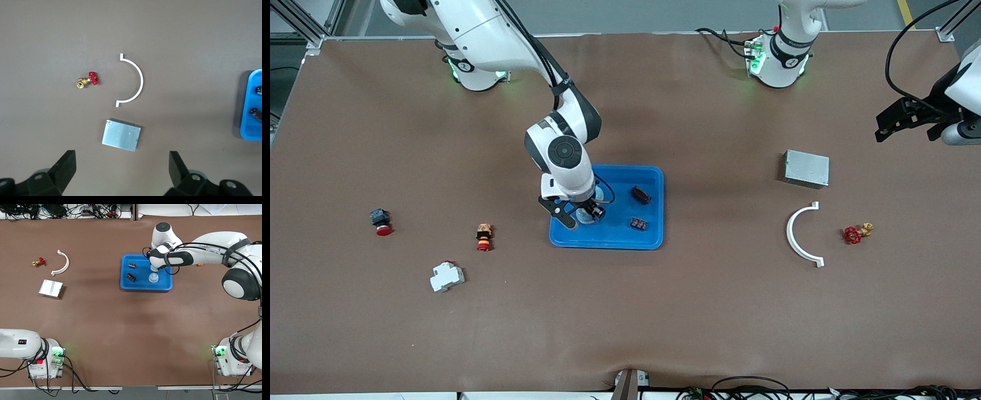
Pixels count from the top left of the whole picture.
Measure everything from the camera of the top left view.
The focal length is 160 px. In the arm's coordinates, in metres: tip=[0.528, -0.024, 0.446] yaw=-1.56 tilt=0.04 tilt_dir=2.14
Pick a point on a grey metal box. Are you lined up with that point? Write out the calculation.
Grey metal box: at (121, 140)
Spot straight below the gripper: (133, 102)
Gap right in the picture ≈ -0.048 m
Gap up in the picture ≈ -0.137 m
Picture right, in the arm's axes = (cos(yaw), sin(yaw)) = (cos(-1.56), sin(-1.56)) = (0.011, -1.000)
Picture up, in the arm's axes = (-sin(yaw), cos(yaw)) = (1.000, 0.011)
Move = gap right × picture right + gap up × picture up = -0.048 × (0.011, -1.000) + (-0.137) × (1.000, 0.011) = (-0.138, 0.046) m
Goal = tip + move = (0.528, -0.024) + (-0.138, 0.046) = (0.390, 0.022) m
Distance to move = √((-0.138)² + 0.046²) = 0.145 m
Lined up (within 0.02 m)? 0.145 ≥ 0.02, so no
